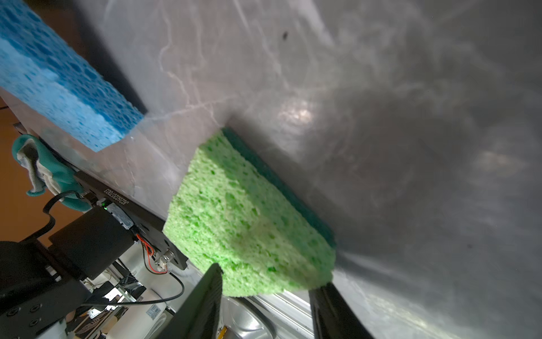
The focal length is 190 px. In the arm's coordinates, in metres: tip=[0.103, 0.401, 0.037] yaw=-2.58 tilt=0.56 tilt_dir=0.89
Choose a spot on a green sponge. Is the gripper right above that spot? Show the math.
Green sponge: pixel (234, 224)
Where the gripper would land: (262, 272)
Offset right in the picture: about -0.014 m
Offset up in the picture: about 0.027 m
Picture right, in the arm's axes = (cos(yaw), sin(yaw)) = (cos(-2.58), sin(-2.58)) = (-0.846, -0.533)
Picture up, in the arm's axes = (-sin(yaw), cos(yaw)) = (0.533, -0.846)
Move = offset right * picture right + offset up * picture up = -0.014 * (-0.846, -0.533) + 0.027 * (0.533, -0.846) = (0.026, -0.015) m
New position = tip + move = (0.103, 0.401) + (0.026, -0.015) = (0.129, 0.386) m
Length of the move = sqrt(0.026^2 + (-0.015)^2) = 0.030 m
Lined up (within 0.02 m)? 0.030 >= 0.02, so no
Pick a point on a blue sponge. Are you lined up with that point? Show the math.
Blue sponge: pixel (46, 74)
Where the gripper would land: (262, 272)
Offset right in the picture: about -0.100 m
Offset up in the picture: about 0.077 m
Picture right, in the arm's axes = (cos(yaw), sin(yaw)) = (cos(-2.58), sin(-2.58)) = (-0.846, -0.533)
Picture up, in the arm's axes = (-sin(yaw), cos(yaw)) = (0.533, -0.846)
Move = offset right * picture right + offset up * picture up = -0.100 * (-0.846, -0.533) + 0.077 * (0.533, -0.846) = (0.126, -0.012) m
New position = tip + move = (0.103, 0.401) + (0.126, -0.012) = (0.229, 0.389) m
Length of the move = sqrt(0.126^2 + (-0.012)^2) = 0.127 m
Lined up (within 0.02 m)? 0.127 >= 0.02, so no
